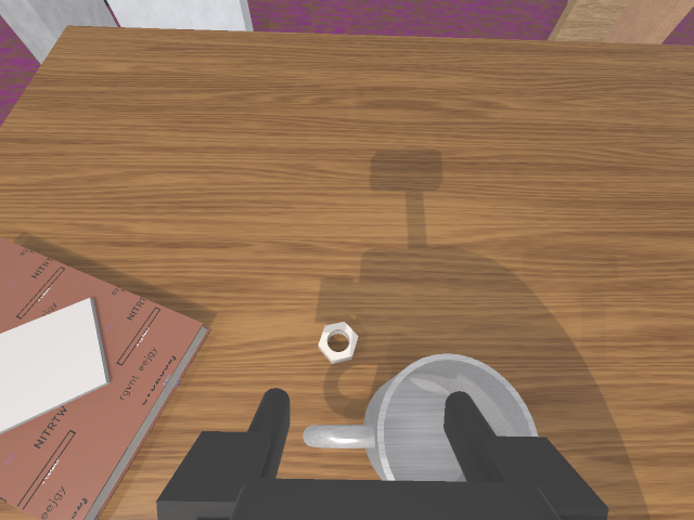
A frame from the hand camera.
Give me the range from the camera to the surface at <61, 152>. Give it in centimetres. I'd say 32.1 cm.
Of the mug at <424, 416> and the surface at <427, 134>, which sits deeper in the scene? The surface at <427, 134> is the farther one.
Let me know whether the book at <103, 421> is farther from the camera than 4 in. yes
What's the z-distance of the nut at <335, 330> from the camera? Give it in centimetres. Looks like 24.1 cm.
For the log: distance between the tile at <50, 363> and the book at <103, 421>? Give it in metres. Around 0.055 m, point to point.
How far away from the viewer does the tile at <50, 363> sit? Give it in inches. That's 8.4 in.
